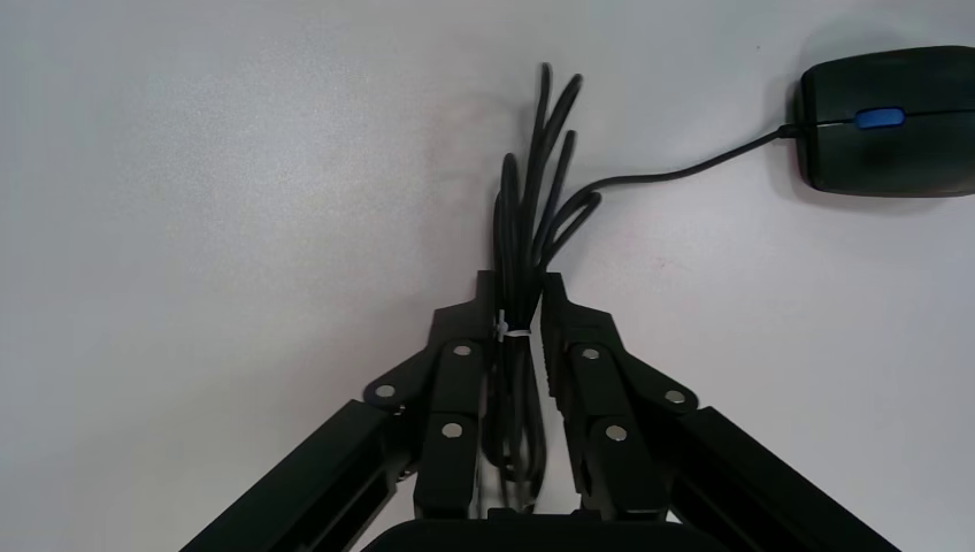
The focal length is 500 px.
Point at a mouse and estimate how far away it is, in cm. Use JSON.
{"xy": [892, 120], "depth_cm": 18.2}
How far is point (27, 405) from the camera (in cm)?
16.0
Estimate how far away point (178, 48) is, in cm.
16.3
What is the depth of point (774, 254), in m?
0.19
